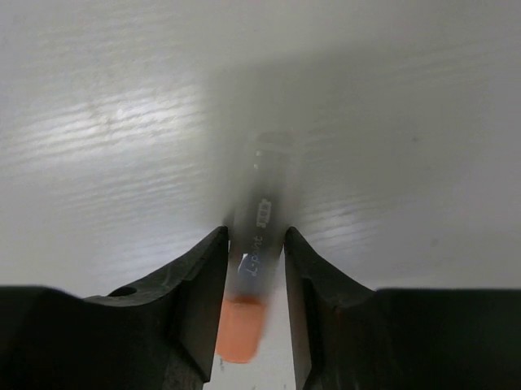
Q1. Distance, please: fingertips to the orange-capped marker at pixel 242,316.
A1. 0.04 m

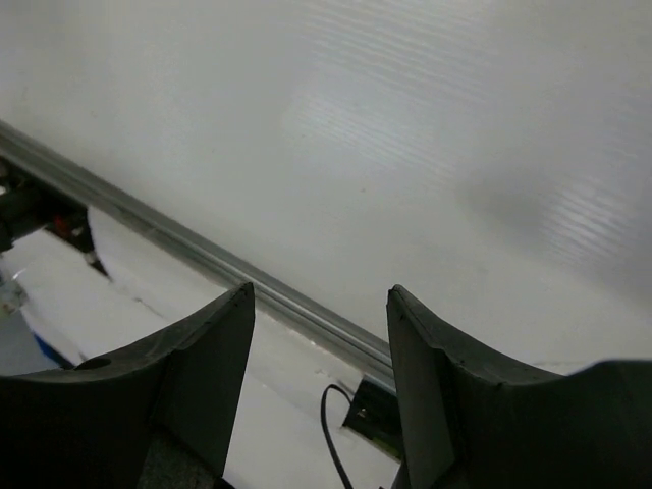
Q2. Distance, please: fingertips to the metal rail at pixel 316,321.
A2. 0.26 m

